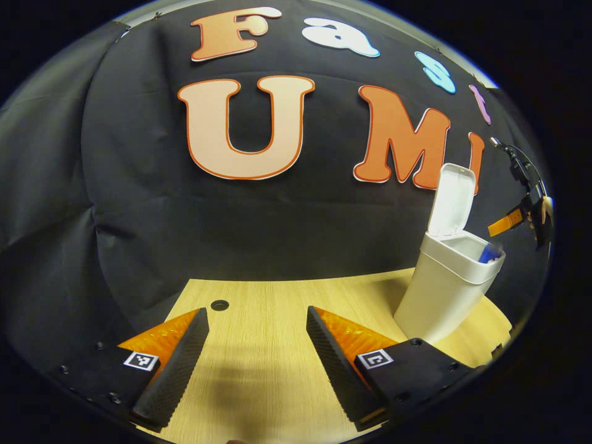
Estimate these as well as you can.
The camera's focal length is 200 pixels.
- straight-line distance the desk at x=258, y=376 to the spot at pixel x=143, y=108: 74.4 cm
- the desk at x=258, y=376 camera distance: 28.1 cm
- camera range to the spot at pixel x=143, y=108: 29.4 cm
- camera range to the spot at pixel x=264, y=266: 54.3 cm
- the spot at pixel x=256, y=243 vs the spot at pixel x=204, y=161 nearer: the spot at pixel x=204, y=161
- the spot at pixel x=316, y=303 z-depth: 54.7 cm
